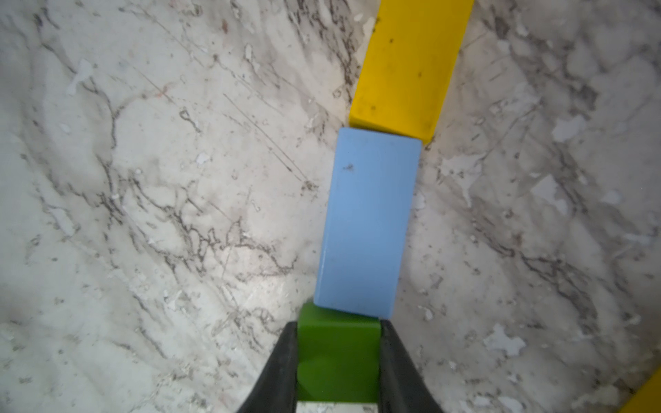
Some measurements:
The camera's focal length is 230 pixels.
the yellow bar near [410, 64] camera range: 0.078 meters
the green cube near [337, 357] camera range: 0.083 meters
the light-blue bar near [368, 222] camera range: 0.082 meters
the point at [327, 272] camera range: 0.084 meters
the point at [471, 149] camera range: 0.093 meters
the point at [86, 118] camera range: 0.099 meters
